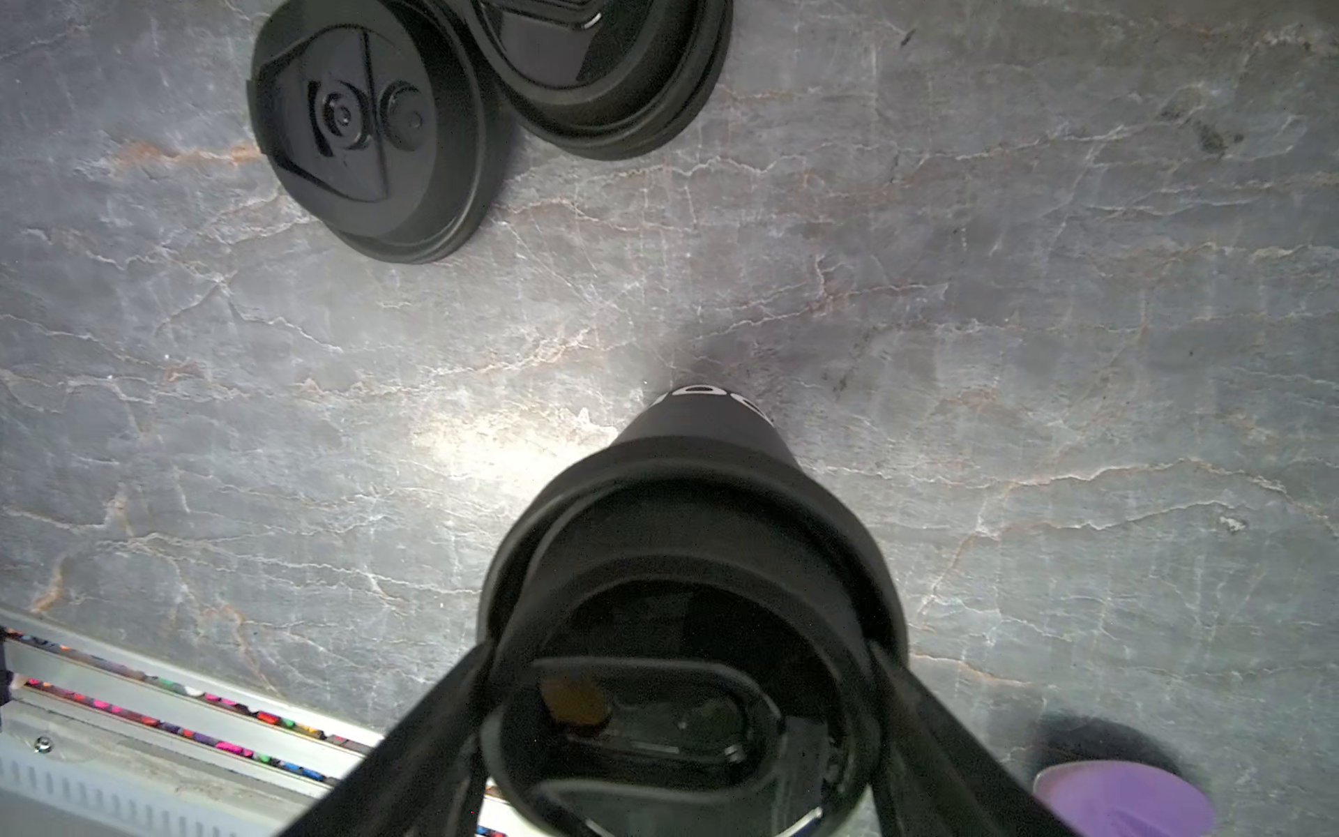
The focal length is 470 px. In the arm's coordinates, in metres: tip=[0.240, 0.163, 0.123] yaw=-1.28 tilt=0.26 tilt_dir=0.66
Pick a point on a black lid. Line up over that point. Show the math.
Black lid: at (383, 132)
Where the gripper would land: (672, 672)
Error right in the picture ≈ -0.106 m
Error up in the picture ≈ 0.119 m
Picture right, in the arm's axes = (cos(yaw), sin(yaw)) = (cos(-1.28), sin(-1.28)) = (0.287, -0.958)
Picture up, in the arm's axes = (-sin(yaw), cos(yaw)) = (0.958, 0.287)
Move = error right · picture right + error up · picture up = -0.106 · (0.287, -0.958) + 0.119 · (0.958, 0.287) = (0.084, 0.136) m
New position = tip + move = (0.240, 0.163) + (0.084, 0.136) = (0.324, 0.299) m
Distance to move = √(0.084² + 0.136²) = 0.160 m
Lined up before the move (within 0.02 m)? 0.160 ≥ 0.02, so no
